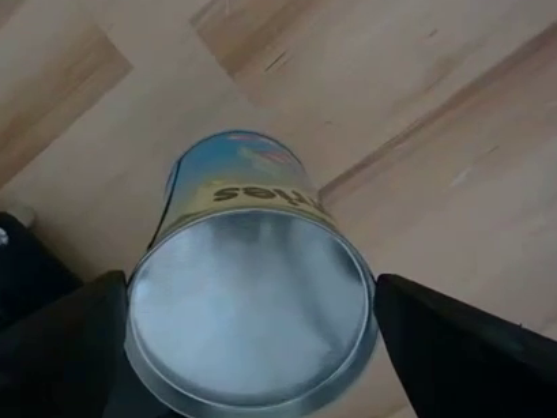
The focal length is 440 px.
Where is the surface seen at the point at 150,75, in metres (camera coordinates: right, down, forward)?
(-0.054, -0.056, 0.180)

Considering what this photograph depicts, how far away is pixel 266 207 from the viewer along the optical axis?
10.6 centimetres

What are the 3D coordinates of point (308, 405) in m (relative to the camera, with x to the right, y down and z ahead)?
(0.008, 0.055, 0.124)

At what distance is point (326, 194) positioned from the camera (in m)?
0.209

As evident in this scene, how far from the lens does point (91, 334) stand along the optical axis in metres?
0.076

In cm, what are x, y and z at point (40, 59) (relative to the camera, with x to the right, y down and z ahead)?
(-9.8, -6.2, 17.1)

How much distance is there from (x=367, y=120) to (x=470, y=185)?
0.060 m

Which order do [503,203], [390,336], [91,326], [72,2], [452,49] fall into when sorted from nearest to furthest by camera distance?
[91,326] → [390,336] → [72,2] → [452,49] → [503,203]

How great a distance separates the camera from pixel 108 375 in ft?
0.285

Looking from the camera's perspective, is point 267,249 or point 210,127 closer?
point 267,249

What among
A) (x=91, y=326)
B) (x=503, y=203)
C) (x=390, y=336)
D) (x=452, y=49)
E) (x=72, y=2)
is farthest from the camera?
(x=503, y=203)

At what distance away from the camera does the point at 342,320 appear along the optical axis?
0.392 ft

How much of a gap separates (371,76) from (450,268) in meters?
0.105

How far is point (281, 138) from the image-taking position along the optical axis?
0.645 feet

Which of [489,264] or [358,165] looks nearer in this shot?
[358,165]

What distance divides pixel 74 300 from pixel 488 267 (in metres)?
0.210

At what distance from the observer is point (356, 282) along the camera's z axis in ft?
0.385

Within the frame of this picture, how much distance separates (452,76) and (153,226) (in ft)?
0.481

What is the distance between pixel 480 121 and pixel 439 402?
5.98 inches

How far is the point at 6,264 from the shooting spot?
178 mm

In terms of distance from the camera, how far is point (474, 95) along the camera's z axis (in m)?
0.201

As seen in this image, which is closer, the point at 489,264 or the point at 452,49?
the point at 452,49

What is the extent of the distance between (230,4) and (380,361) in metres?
0.196
